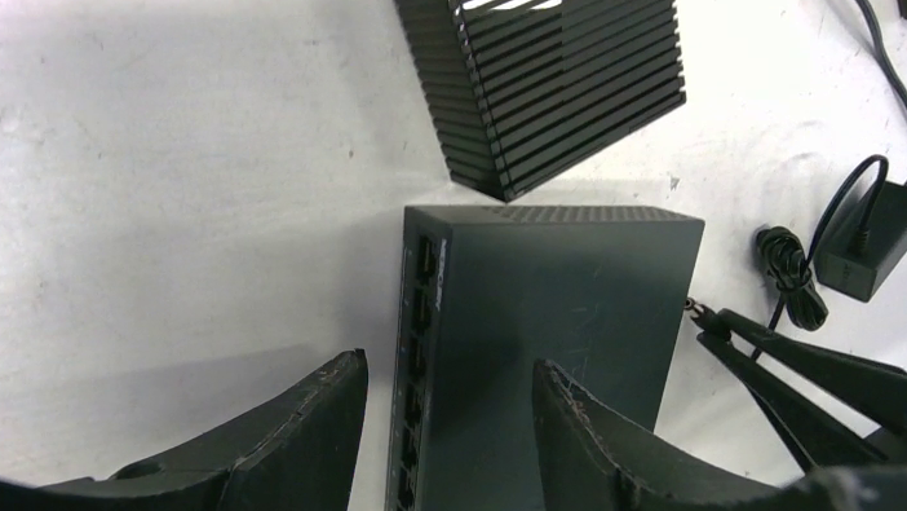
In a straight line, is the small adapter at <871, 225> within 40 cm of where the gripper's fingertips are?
Yep

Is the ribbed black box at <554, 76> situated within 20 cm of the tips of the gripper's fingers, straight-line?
Yep

